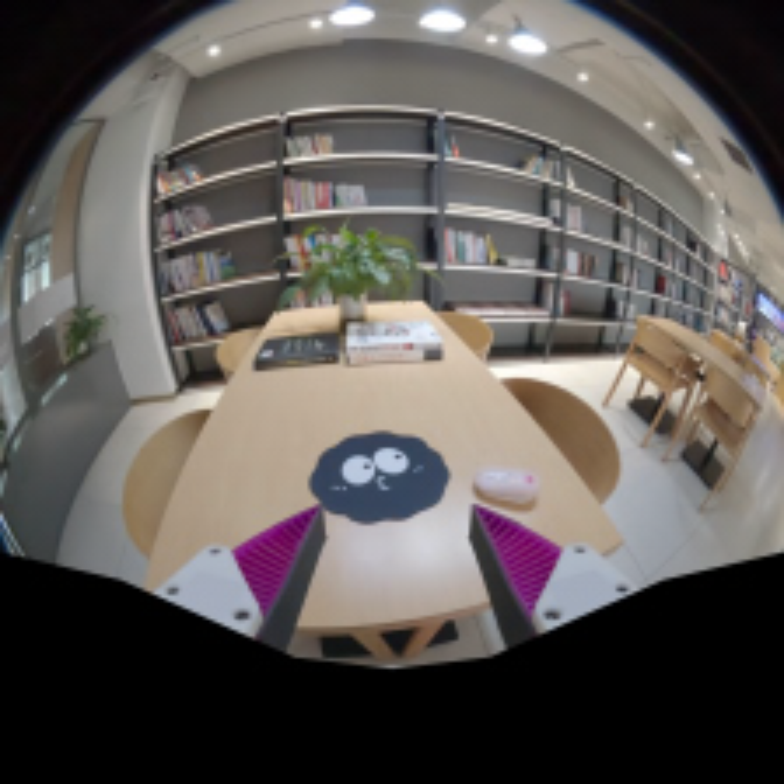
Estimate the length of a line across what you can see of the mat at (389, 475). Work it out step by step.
True size ≈ 21.9 cm
Edges: (309, 486), (445, 469)
Size in pixels = √((445 − 309)² + (486 − 469)²) = 137 px
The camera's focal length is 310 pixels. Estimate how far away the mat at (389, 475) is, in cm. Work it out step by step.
Distance = focal length × true size ÷ size in pixels = 310 × 21.9 ÷ 137 = 49.6 cm
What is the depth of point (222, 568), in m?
0.083
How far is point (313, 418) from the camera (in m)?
0.615
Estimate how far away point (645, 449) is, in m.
1.527
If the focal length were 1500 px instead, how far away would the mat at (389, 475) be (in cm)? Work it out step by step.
Distance = focal length × true size ÷ size in pixels = 1500 × 21.9 ÷ 137 = 239.8 cm
